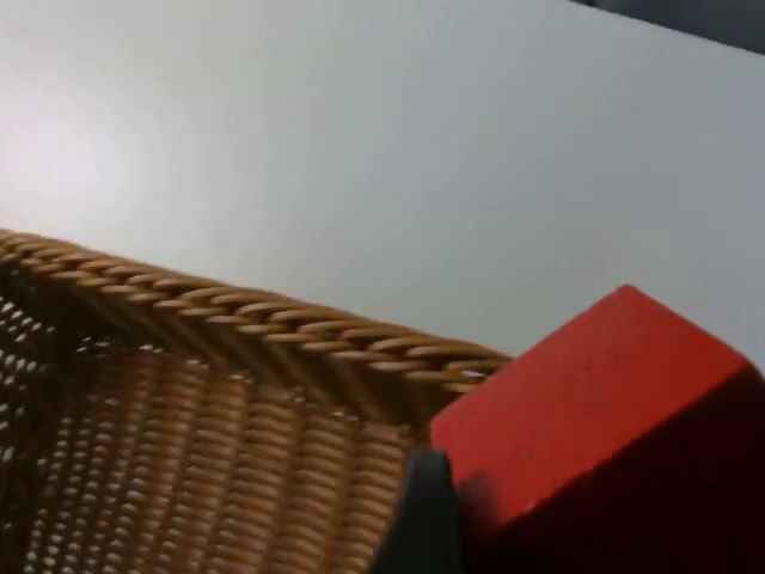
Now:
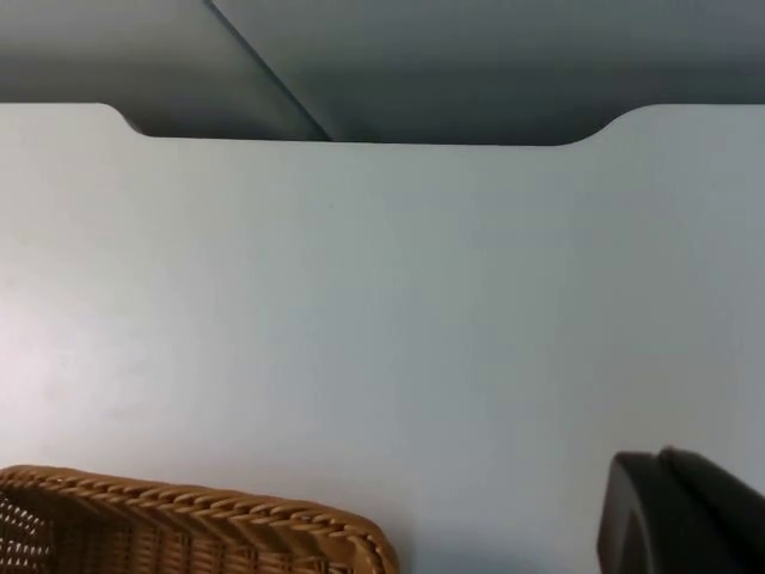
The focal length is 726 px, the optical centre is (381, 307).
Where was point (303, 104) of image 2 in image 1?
out of view
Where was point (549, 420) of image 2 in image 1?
out of view
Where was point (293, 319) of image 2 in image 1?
[530, 239]
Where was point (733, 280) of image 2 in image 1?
out of view
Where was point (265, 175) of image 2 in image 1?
[534, 36]
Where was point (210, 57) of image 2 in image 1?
out of view
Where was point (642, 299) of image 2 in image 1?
out of view
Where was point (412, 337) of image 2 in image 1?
[700, 311]
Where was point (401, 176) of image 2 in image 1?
[734, 89]
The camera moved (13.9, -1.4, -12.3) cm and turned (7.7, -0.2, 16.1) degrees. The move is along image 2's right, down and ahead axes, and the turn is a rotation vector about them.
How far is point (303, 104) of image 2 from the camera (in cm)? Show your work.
Match in image 1: out of view, so can't triangulate
Depth ≈ 62.7 cm
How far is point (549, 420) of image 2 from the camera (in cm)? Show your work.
Match in image 1: out of view, so can't triangulate
Depth ≈ 44.1 cm
